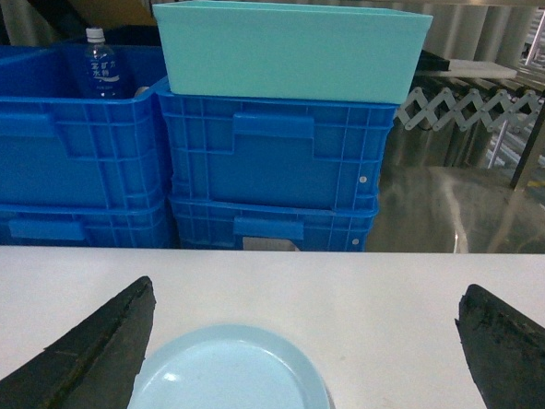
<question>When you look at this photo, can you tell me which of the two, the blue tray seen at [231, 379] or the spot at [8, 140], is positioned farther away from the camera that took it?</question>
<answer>spot at [8, 140]</answer>
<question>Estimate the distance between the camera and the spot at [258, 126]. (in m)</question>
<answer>0.475</answer>
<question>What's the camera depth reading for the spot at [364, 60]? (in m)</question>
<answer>0.434</answer>
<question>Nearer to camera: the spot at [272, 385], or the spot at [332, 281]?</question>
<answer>spot at [272, 385]</answer>
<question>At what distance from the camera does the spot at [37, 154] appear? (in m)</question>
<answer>0.474</answer>
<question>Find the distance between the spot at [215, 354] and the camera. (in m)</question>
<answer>0.373</answer>
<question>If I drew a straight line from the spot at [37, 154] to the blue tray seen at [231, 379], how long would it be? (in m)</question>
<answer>0.373</answer>
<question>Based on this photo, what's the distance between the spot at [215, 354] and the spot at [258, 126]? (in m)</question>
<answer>0.275</answer>
